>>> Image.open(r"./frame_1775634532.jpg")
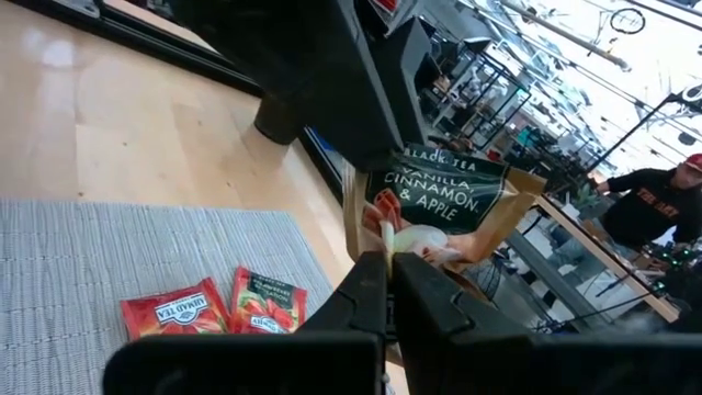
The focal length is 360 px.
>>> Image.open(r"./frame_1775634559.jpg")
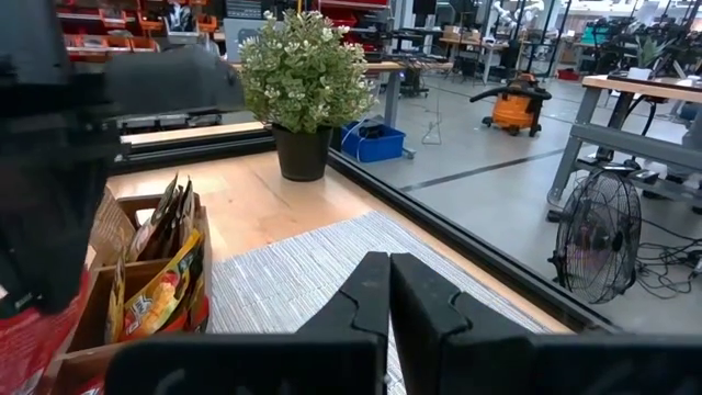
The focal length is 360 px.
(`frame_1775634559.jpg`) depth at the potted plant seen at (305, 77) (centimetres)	42.4
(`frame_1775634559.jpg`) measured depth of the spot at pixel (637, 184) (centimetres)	219.9
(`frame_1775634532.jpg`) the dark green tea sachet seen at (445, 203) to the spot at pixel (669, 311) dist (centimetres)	243.6
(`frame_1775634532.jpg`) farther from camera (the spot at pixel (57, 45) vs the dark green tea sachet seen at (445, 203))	spot at pixel (57, 45)
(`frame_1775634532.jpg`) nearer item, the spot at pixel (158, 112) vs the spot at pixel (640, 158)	spot at pixel (158, 112)
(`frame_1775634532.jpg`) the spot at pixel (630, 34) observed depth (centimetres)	347.4
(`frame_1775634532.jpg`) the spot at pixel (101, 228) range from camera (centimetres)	25.2
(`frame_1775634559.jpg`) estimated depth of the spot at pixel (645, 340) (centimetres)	3.6
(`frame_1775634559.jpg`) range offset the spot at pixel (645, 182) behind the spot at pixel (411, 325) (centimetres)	213.4
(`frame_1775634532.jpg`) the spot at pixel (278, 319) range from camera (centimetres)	27.4
